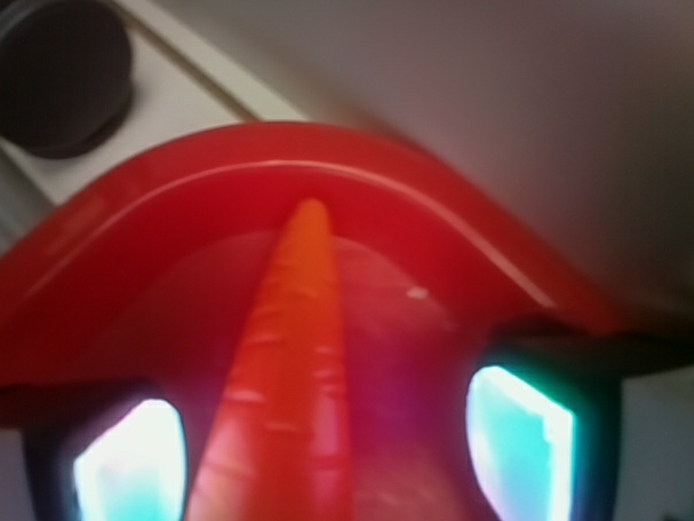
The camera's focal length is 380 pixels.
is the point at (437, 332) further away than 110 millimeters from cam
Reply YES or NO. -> NO
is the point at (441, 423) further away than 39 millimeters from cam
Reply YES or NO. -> YES
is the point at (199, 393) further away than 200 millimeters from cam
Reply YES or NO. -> NO
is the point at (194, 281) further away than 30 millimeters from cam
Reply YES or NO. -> YES
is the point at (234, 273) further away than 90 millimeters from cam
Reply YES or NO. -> NO
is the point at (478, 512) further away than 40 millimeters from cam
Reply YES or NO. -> YES
